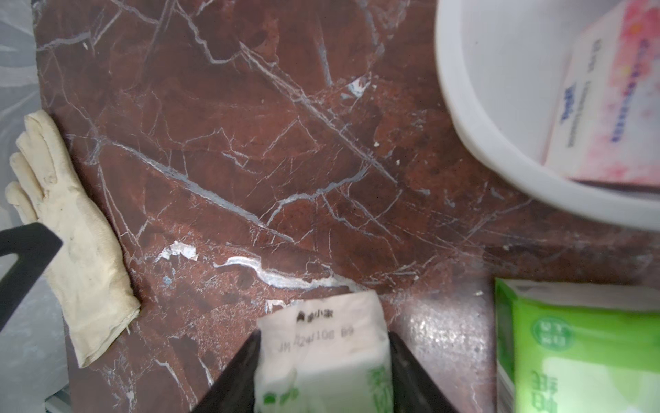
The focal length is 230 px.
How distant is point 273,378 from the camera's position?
7.2cm

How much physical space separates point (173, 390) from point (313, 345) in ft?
0.763

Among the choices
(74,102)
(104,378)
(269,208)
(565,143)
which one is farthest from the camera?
(104,378)

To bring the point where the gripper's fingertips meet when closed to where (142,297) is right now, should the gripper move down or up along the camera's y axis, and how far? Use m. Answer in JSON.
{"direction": "down", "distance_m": 0.031}

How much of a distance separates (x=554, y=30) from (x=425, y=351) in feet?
0.512

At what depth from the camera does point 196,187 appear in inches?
7.39

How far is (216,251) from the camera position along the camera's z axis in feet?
0.608

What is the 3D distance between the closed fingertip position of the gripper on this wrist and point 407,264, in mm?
64

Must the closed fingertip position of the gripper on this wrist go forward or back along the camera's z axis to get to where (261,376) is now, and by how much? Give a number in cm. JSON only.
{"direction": "back", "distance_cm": 2.2}

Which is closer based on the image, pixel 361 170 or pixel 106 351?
pixel 361 170

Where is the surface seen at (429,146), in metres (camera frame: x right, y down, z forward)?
(0.057, -0.031, 0.123)

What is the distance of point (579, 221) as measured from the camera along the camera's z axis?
0.340 feet

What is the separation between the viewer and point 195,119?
0.596 feet

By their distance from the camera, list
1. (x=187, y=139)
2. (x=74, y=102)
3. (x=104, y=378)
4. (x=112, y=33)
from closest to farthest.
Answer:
1. (x=187, y=139)
2. (x=112, y=33)
3. (x=74, y=102)
4. (x=104, y=378)

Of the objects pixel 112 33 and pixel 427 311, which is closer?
pixel 427 311

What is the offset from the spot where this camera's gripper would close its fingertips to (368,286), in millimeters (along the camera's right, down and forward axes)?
(28, -6, 47)

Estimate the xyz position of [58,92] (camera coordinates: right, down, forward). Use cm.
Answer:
(-28.5, -11.6, 25.0)

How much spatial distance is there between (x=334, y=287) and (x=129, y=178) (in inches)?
8.45

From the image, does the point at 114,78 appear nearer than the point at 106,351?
Yes

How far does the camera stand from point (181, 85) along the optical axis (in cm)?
18.4

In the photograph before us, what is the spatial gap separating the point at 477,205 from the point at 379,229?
0.051m

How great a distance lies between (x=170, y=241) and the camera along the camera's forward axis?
0.204 meters

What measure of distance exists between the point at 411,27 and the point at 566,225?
0.384 feet

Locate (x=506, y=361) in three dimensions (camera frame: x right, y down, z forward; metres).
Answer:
(0.085, 0.066, 0.106)

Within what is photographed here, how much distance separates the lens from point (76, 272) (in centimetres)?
25.1

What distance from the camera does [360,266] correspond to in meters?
0.143

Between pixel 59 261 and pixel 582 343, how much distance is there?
0.431 meters
